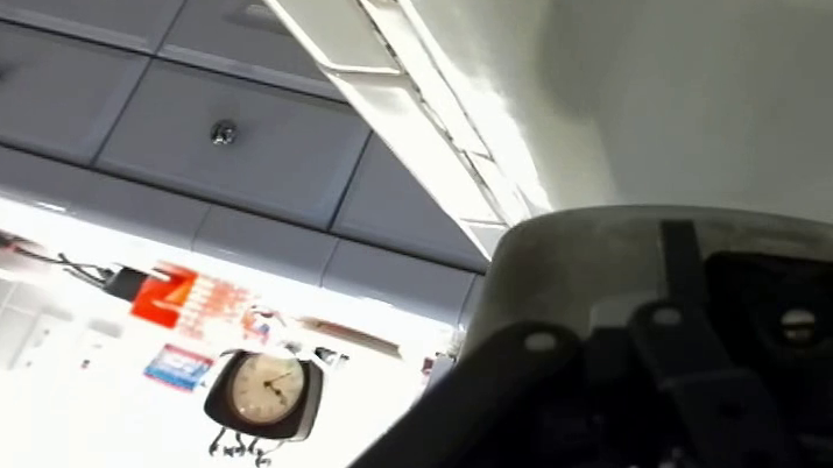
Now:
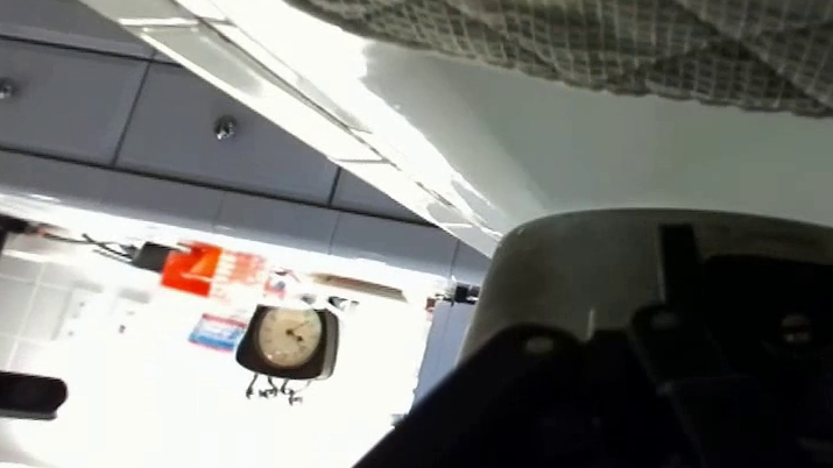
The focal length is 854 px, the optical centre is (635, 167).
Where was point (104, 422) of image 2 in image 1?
[46, 465]
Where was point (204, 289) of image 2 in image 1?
[174, 319]
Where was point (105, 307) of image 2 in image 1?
[71, 338]
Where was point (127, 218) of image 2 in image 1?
[100, 226]
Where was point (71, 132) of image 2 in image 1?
[53, 125]
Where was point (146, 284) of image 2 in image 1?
[118, 315]
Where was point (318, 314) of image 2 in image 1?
[302, 366]
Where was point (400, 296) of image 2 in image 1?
[395, 352]
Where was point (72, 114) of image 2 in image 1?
[58, 106]
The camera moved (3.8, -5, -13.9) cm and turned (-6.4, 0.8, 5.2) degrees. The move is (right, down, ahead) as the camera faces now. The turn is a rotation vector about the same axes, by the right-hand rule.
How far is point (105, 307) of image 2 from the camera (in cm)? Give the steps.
In image 1: (71, 338)
Lens distortion: small
Without the rotation = (71, 338) rotated by (6.4, -0.8, -5.2) degrees = (78, 292)
Disparity in x = 78 - 105 = -27 px
Pixels from centre = 78 - 635 = -557 px
Depth = (focal length × move right - pixels from centre × move ahead) / disparity = (854 × 3.8 - (-557) × (-13.9)) / (-27) = (3245.2 - 7742.3) / (-27) = -4497.1 / (-27) = 166.6 cm
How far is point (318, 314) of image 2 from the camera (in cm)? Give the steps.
In image 1: (302, 366)
Lens distortion: small
Without the rotation = (302, 366) rotated by (6.4, -0.8, -5.2) degrees = (310, 298)
Disparity in y = 298 - 314 = -16 px
Pixels from centre = 298 - 167 = 131 px
Depth = (focal length × move down - pixels from centre × move ahead) / disparity = (854 × (-5) - 131 × (-13.9)) / (-16) = (-4270 - (-1820.9)) / (-16) = -2449.1 / (-16) = 153.1 cm
